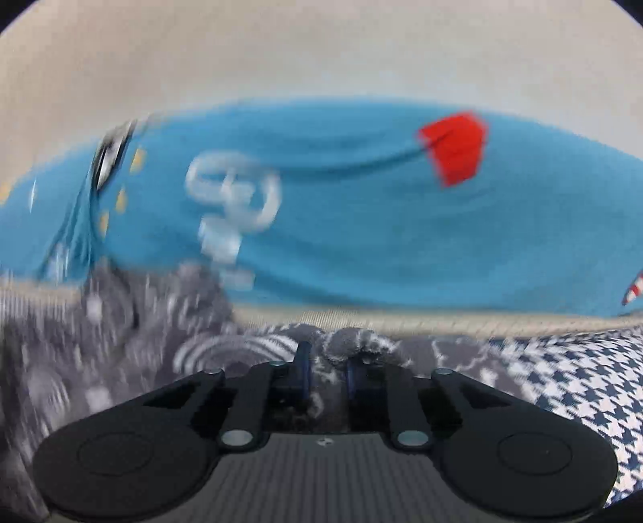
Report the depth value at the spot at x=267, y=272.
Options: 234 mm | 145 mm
234 mm

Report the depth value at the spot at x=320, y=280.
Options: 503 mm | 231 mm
231 mm

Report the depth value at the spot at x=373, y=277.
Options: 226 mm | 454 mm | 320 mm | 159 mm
226 mm

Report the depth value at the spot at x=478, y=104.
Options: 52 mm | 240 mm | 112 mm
240 mm

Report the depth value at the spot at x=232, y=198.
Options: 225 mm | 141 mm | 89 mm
225 mm

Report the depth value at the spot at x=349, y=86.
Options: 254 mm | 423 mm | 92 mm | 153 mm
254 mm

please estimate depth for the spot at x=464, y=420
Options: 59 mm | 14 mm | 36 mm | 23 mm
59 mm

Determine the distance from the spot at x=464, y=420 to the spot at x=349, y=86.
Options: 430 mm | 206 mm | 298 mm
298 mm

